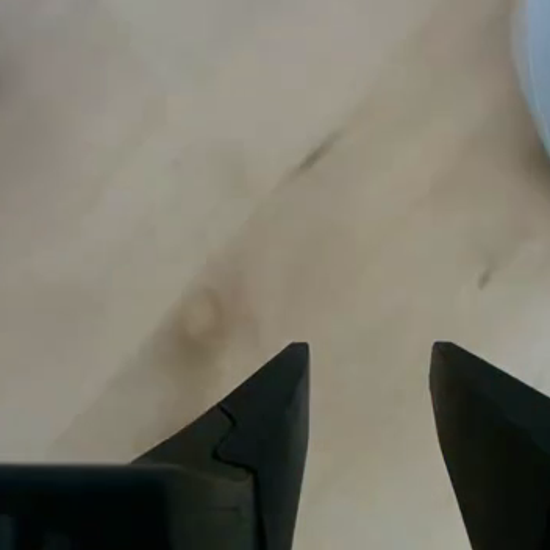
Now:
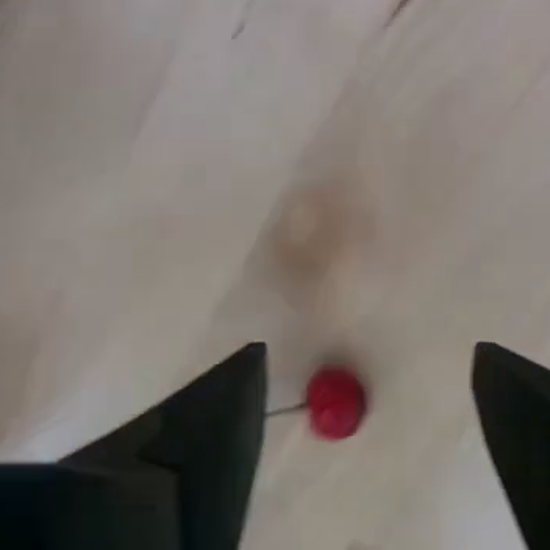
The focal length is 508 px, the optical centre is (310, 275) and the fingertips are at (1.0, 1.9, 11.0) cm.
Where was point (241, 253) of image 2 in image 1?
[141, 338]
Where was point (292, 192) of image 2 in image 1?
[195, 293]
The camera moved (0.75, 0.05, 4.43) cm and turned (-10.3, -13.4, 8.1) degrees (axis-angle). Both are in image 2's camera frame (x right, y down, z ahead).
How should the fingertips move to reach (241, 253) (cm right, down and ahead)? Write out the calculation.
In image 1: (141, 338)
Lens distortion: small
With the camera's turn undone = (141, 338) rotated by (10.3, 13.4, -8.1) degrees = (270, 259)
Disparity in x = 270 - 241 = 29 px
Pixels from centre = 270 - 310 = -40 px
Depth = (focal length * move right - pixels from centre * move ahead) / disparity = (508 * 0.75 - (-40) * 4.43) / 29 = (381 - (-177.2)) / 29 = 558.2 / 29 = 19.2 cm
Right of the camera = (x - centre x) * depth / focal length = (241 - 310) * 19.2 / 508 = -2.6 cm
Down from the camera = (y - centre y) * depth / focal length = (253 - 275) * 19.2 / 508 = -0.8 cm
Offset = (right, down, depth) - fingertips = (-2.6, -0.8, 19.2) - (1.0, 1.9, 11.0) = (-3.6, -2.7, 8.2) cm
Would closing now pinch that exact spot? no
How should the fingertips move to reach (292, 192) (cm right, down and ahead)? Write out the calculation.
In image 1: (195, 293)
Lens distortion: small
With the camera's turn undone = (195, 293) rotated by (10.3, 13.4, -8.1) degrees = (312, 209)
Disparity in x = 312 - 292 = 20 px
Pixels from centre = 312 - 310 = 2 px
Depth = (focal length * move right - pixels from centre * move ahead) / disparity = (508 * 0.75 - 2 * 4.43) / 20 = (381 - 8.86) / 20 = 372.14 / 20 = 18.6 cm
Right of the camera = (x - centre x) * depth / focal length = (292 - 310) * 18.6 / 508 = -0.7 cm
Down from the camera = (y - centre y) * depth / focal length = (192 - 275) * 18.6 / 508 = -3.0 cm
Offset = (right, down, depth) - fingertips = (-0.7, -3.0, 18.6) - (1.0, 1.9, 11.0) = (-1.7, -4.9, 7.6) cm
Would closing now pinch that exact spot? no
